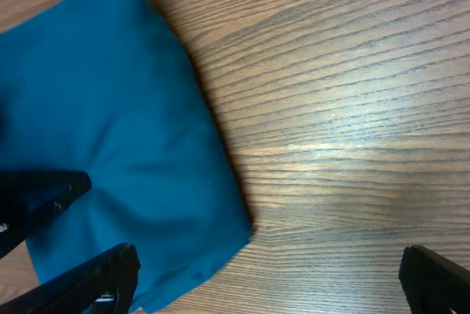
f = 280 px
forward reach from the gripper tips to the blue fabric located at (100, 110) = 18 cm.
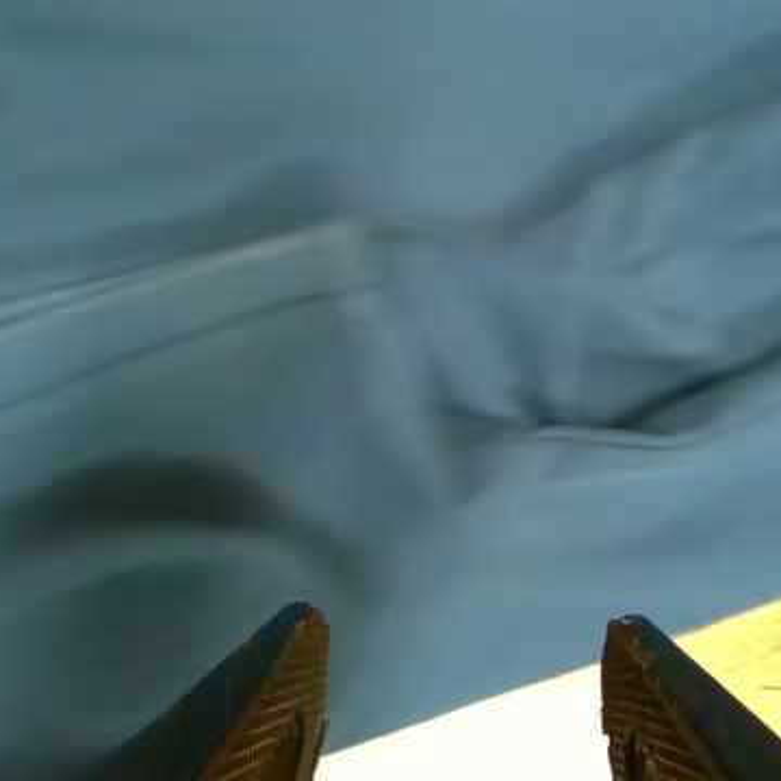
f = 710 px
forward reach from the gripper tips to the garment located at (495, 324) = 17 cm.
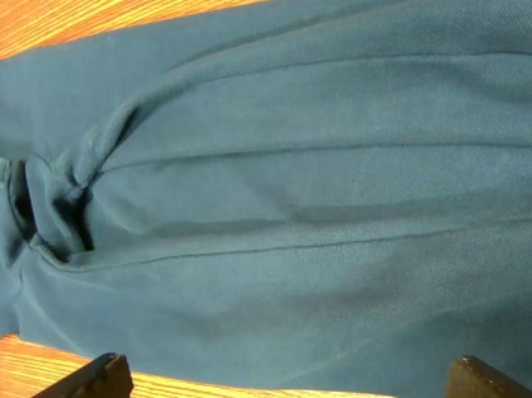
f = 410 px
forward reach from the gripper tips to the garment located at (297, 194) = 17 cm.
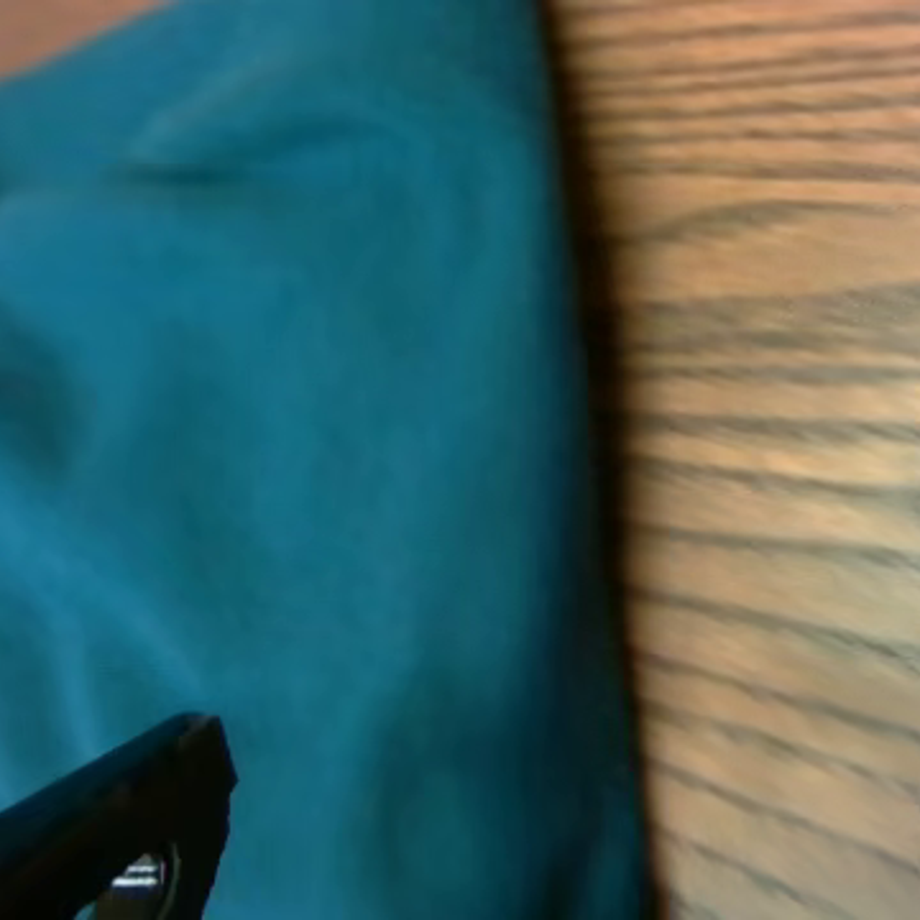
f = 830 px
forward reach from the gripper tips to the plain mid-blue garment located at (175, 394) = 8 cm.
